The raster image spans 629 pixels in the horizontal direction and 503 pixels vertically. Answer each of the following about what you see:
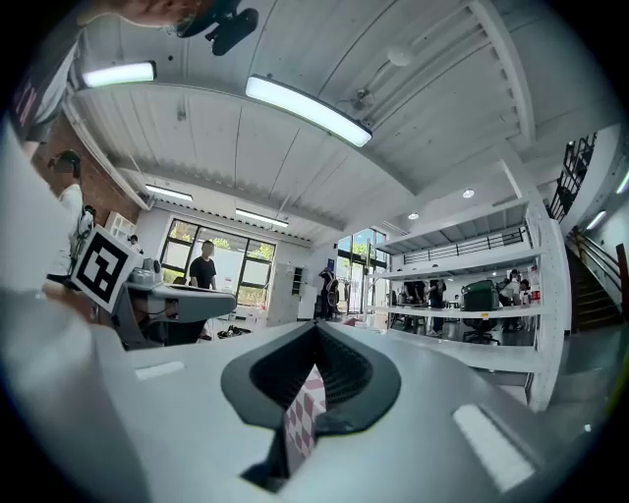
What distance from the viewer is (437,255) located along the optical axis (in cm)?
537.5

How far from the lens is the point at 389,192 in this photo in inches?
88.51

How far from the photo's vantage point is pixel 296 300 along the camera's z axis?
4.165 m

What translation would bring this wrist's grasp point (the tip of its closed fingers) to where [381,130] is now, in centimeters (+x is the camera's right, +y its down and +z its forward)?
(71.6, -135.7, 117.7)

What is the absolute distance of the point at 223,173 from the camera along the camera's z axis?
2.146m

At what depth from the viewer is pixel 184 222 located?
140.52 inches

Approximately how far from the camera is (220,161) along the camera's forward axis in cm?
188.6

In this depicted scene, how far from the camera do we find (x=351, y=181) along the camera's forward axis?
85.31 inches

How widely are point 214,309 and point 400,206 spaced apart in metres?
2.697

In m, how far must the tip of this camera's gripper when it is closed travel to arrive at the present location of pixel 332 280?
4.531

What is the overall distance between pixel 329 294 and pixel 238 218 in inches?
139.71

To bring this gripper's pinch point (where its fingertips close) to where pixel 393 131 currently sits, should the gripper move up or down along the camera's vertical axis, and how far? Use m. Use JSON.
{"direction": "up", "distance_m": 1.350}

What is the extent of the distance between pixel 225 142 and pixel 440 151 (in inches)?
109.54

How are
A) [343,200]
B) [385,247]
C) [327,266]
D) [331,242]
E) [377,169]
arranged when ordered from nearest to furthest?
1. [377,169]
2. [385,247]
3. [343,200]
4. [331,242]
5. [327,266]

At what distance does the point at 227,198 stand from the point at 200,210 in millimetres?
1454

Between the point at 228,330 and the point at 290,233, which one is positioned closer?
the point at 228,330

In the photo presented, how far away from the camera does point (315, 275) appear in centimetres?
506.6

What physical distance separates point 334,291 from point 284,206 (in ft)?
9.713

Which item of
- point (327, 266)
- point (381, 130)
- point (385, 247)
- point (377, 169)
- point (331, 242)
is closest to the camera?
point (381, 130)

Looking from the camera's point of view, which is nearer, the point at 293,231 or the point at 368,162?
the point at 368,162

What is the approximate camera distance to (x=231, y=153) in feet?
5.751

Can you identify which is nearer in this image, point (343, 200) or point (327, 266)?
point (343, 200)

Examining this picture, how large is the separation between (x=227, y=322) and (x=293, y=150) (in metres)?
3.900

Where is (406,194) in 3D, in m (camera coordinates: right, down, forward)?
(1.465, -0.906, 2.129)

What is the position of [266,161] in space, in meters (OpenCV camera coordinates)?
(-0.731, -1.282, 1.918)

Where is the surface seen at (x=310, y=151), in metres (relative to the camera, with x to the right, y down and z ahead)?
(-0.088, -1.262, 1.712)

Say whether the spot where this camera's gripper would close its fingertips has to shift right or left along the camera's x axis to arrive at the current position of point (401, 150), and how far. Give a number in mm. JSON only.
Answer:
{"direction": "right", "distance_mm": 1045}
